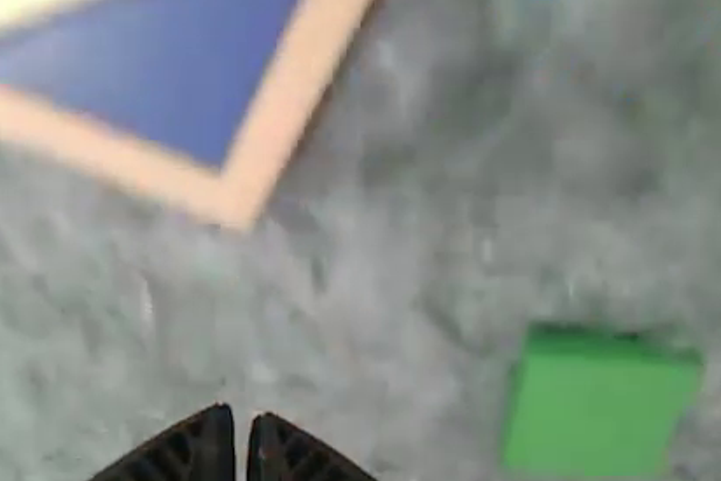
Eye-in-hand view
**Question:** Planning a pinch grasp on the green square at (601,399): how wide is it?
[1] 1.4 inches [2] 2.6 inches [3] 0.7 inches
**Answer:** 1

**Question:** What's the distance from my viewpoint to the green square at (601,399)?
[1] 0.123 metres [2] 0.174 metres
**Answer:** 2

